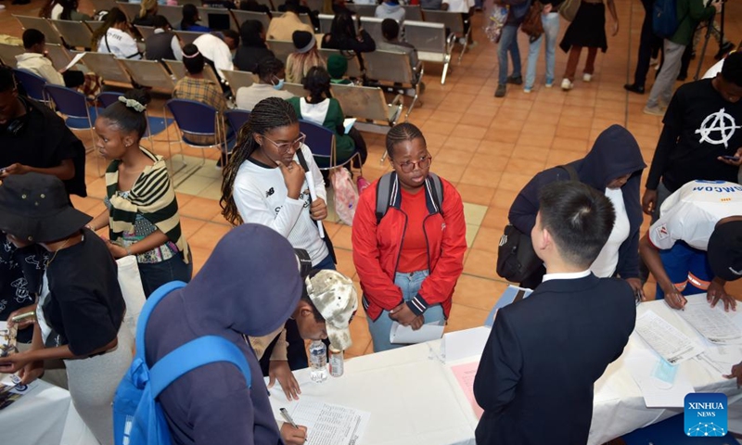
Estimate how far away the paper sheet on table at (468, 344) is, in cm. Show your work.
Endpoints: (440, 347), (487, 339)
Actual size ≈ 20.7 cm
Size in pixels = sqrt((487 - 440)^2 + (347 - 339)^2) = 48 px
Focal length ≈ 560 px
Depth = focal length * actual size / size in pixels = 560 * 20.7 / 48 = 241.5 cm
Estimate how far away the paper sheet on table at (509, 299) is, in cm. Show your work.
Endpoints: (485, 326), (529, 289)
Actual size ≈ 26.2 cm
Size in pixels = sqrt((529 - 485)^2 + (326 - 289)^2) = 57 px
Depth = focal length * actual size / size in pixels = 560 * 26.2 / 57 = 257.4 cm
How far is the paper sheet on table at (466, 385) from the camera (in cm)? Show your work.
Endpoints: (472, 361), (477, 419)
Actual size ≈ 24.2 cm
Size in pixels = sqrt((477 - 472)^2 + (419 - 361)^2) = 58 px
Depth = focal length * actual size / size in pixels = 560 * 24.2 / 58 = 233.7 cm
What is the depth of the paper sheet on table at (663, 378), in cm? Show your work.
Endpoints: (626, 355), (682, 407)
Actual size ≈ 31.7 cm
Size in pixels = sqrt((682 - 626)^2 + (407 - 355)^2) = 76 px
Depth = focal length * actual size / size in pixels = 560 * 31.7 / 76 = 233.6 cm
